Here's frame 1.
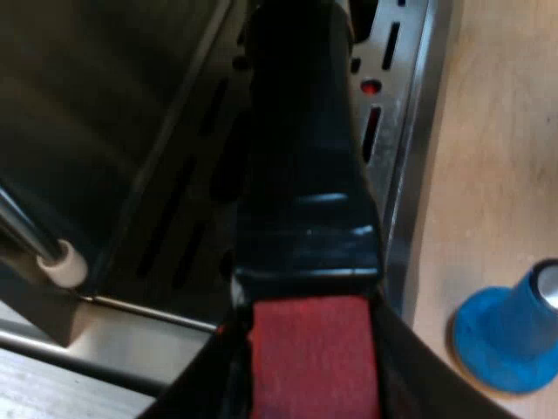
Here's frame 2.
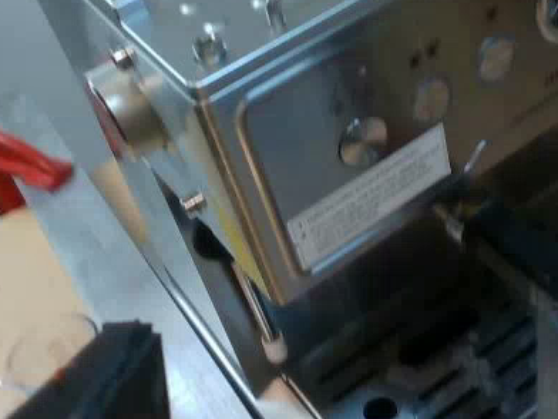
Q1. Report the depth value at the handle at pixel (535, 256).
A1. 340 millimeters.

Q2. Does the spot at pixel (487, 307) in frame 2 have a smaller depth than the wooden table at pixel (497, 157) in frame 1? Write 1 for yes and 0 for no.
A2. 0

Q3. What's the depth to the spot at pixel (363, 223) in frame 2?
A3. 319 millimeters.

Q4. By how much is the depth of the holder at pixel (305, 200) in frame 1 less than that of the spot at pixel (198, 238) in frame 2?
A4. 326 millimeters.

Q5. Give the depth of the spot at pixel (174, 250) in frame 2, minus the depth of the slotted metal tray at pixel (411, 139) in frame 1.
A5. 251 millimeters.

